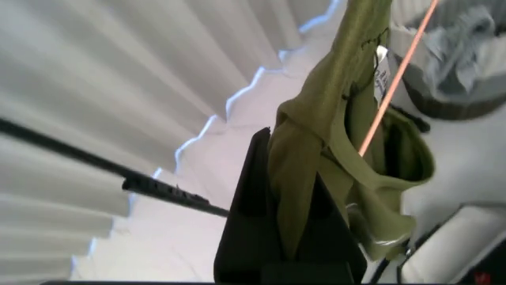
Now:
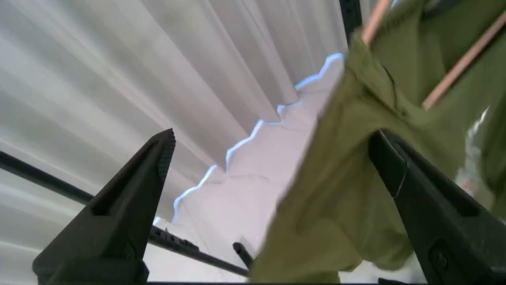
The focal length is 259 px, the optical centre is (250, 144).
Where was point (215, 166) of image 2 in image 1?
[215, 116]
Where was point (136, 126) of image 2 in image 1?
[132, 77]
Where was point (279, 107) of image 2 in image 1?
[281, 52]
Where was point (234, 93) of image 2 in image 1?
[234, 37]
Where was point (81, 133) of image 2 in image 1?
[73, 85]
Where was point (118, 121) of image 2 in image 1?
[112, 71]
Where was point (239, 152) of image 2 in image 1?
[240, 101]
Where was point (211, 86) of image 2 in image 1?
[209, 30]
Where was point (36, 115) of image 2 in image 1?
[20, 66]
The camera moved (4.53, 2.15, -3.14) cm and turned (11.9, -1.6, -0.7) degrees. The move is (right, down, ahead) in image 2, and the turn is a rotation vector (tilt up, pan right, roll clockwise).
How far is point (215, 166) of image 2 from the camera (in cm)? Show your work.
In image 1: (215, 116)
Lens distortion: small
Corrected for the turn = (215, 116) rotated by (-11.9, 1.6, 0.7) degrees = (222, 170)
Disparity in x = 222 - 215 = 7 px, too small to triangulate
Estimated depth ~ 148.6 cm
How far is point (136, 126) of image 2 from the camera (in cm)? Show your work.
In image 1: (132, 77)
Lens distortion: small
Corrected for the turn = (132, 77) rotated by (-11.9, 1.6, 0.7) degrees = (145, 131)
Disparity in x = 145 - 136 = 9 px, too small to triangulate
Estimated depth ~ 111.9 cm
